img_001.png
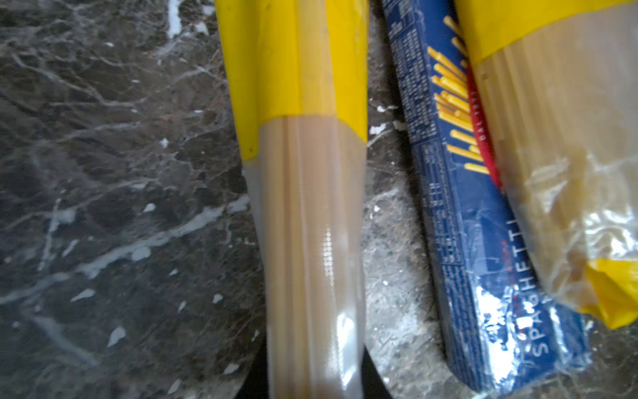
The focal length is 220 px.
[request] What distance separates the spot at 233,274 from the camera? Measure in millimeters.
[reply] 117 millimetres
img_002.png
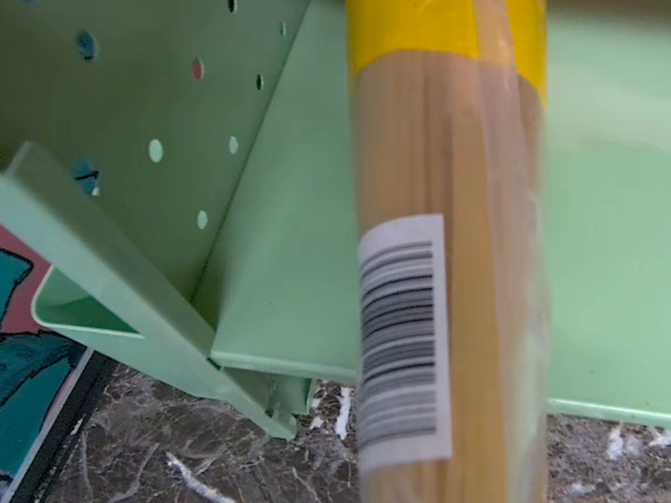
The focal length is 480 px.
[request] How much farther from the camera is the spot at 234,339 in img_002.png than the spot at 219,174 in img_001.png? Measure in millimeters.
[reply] 37 millimetres
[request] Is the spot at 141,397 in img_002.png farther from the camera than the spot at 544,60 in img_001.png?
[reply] yes
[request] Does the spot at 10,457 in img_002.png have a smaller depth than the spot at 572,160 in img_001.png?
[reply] no
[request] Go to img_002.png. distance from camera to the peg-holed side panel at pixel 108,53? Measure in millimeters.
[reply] 123 millimetres
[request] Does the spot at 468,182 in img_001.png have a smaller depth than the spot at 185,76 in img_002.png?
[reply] yes
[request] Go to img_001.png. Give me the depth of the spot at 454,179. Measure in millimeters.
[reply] 120 millimetres
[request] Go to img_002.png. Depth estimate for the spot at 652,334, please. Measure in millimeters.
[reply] 129 millimetres
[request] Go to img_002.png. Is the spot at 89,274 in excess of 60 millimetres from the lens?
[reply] yes
